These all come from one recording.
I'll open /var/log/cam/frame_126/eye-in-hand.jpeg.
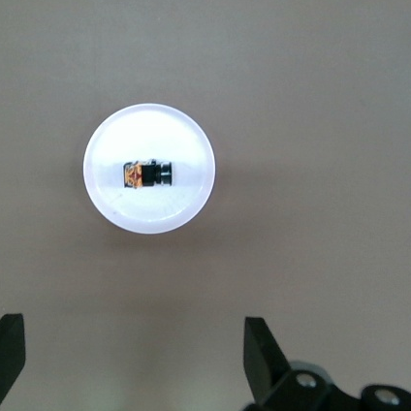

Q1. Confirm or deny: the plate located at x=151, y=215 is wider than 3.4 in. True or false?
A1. true

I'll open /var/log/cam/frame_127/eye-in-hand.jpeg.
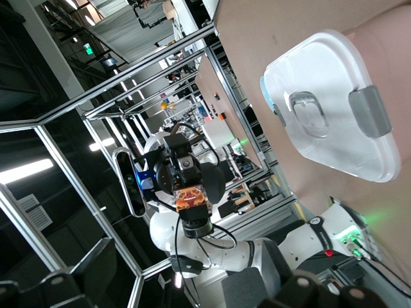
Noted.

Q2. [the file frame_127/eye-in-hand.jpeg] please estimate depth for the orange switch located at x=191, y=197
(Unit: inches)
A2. Somewhere near 12.4 in.

